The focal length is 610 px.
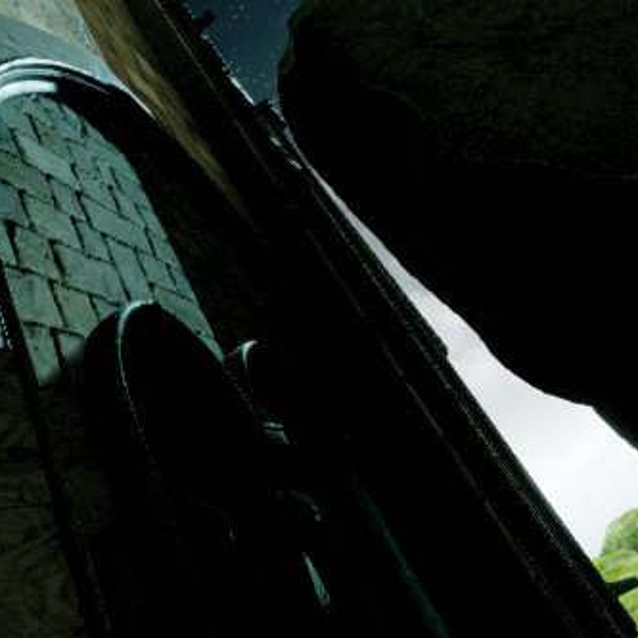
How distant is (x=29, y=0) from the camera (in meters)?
3.73

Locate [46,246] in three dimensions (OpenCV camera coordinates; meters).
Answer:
(-1.04, -0.29, 2.26)

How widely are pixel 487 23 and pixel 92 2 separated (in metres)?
4.15

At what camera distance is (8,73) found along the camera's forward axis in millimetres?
2594

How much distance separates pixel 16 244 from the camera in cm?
209

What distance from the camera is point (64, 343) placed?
6.60 ft

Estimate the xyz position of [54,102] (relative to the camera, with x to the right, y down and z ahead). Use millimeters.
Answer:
(-1497, -1229, 3211)

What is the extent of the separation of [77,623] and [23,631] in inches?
5.1

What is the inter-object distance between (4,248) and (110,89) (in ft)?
7.59

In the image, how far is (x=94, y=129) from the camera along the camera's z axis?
11.6 ft

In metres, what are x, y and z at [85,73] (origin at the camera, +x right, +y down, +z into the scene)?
(-1.45, -1.53, 3.51)

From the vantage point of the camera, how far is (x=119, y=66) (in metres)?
4.89

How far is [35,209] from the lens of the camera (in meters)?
2.34

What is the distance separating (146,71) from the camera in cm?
577

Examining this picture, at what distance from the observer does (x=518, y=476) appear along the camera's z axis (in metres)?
9.64
